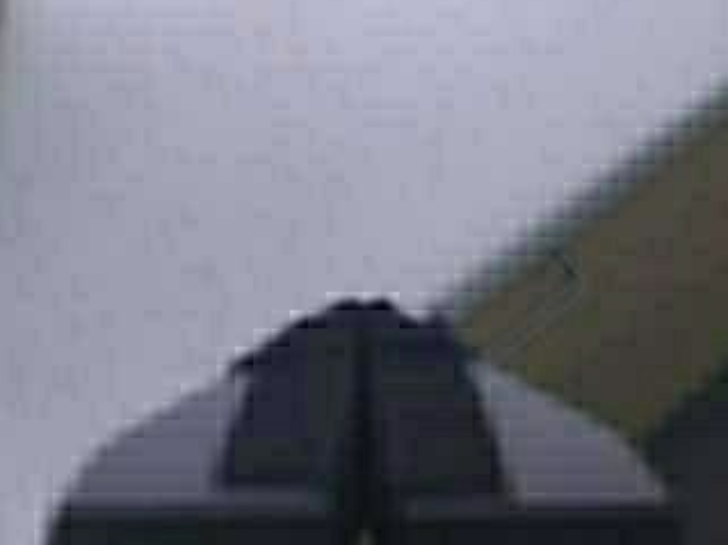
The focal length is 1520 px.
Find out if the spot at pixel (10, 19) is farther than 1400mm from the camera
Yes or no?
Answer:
no
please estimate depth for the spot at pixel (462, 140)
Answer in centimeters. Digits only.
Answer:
61.2
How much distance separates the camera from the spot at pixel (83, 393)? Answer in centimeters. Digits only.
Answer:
53.2
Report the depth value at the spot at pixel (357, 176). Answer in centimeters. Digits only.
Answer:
59.6
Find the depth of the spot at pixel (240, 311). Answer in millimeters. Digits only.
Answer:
556
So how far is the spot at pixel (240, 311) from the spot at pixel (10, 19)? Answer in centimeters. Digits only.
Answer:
16.7
